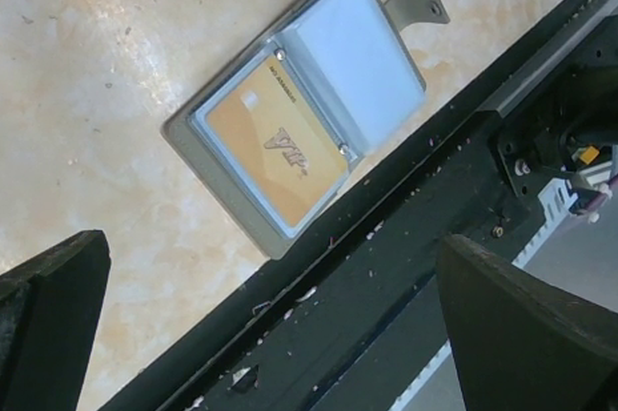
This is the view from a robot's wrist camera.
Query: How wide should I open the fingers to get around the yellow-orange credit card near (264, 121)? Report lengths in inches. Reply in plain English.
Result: The estimated width of the yellow-orange credit card near (264, 121) is 2in.
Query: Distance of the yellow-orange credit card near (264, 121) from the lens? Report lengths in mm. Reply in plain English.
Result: The range from the camera to the yellow-orange credit card near (264, 121) is 316mm.
